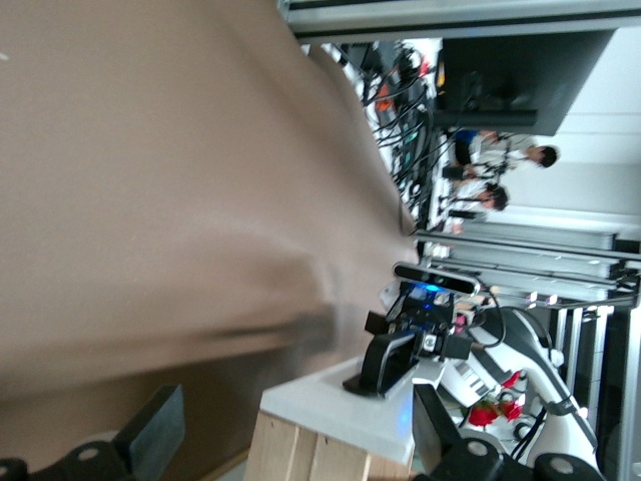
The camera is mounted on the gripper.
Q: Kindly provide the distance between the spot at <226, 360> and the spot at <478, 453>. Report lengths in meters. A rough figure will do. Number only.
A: 0.33
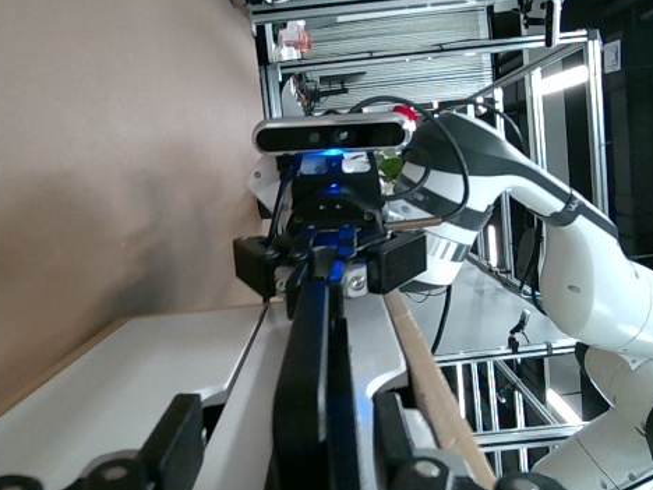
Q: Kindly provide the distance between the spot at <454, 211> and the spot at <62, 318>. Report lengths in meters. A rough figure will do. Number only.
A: 0.37
